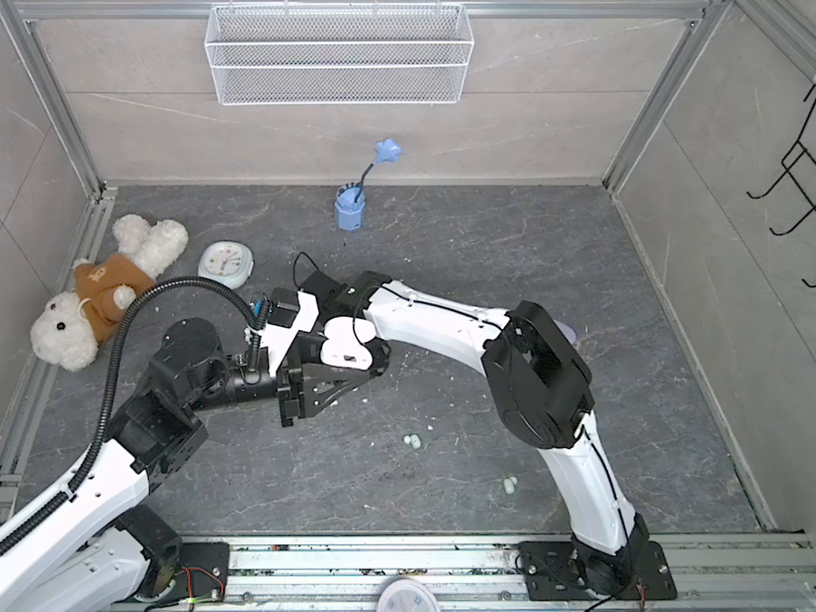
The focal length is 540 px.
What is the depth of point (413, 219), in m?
1.171
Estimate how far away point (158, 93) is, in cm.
108.8
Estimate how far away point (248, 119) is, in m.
1.157
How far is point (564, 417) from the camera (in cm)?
54.8
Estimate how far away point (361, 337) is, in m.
0.614
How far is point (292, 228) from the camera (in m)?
1.151
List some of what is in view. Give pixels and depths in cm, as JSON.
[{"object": "blue cup holder", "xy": [350, 206], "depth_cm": 109.4}, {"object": "white wire mesh basket", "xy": [413, 61], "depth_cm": 89.9}, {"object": "white plush bear toy", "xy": [148, 249], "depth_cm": 97.9}]
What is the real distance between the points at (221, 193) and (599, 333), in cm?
81.9
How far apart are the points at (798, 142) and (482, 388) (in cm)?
59.1
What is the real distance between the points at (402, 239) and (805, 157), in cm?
64.7
